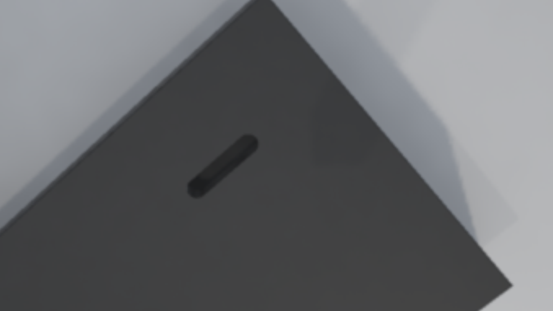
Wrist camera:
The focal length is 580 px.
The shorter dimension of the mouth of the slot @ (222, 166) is 6 mm.
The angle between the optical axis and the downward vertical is 17 deg.
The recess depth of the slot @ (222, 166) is 7 mm.
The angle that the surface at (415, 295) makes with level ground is 0 deg.
